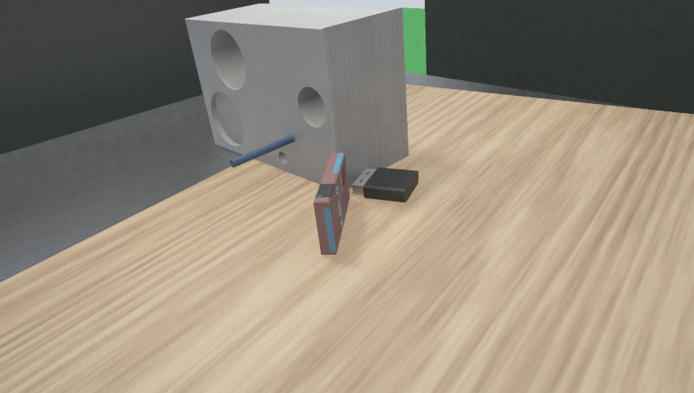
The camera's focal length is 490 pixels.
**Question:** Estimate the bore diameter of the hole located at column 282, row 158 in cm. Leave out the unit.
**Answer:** 1.1

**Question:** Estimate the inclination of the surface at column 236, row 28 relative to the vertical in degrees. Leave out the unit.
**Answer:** 0

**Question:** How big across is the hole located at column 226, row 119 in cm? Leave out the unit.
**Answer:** 5.0

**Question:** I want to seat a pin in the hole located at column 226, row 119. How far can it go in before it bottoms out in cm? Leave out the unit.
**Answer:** 0.5

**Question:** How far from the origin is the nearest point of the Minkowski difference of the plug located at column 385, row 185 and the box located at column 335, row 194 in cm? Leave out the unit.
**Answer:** 0.5

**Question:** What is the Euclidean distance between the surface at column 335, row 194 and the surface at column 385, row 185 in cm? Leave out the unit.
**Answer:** 5.7

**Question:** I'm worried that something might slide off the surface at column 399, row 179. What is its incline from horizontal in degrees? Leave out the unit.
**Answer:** 0

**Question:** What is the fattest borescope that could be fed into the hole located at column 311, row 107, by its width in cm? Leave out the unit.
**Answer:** 2.9

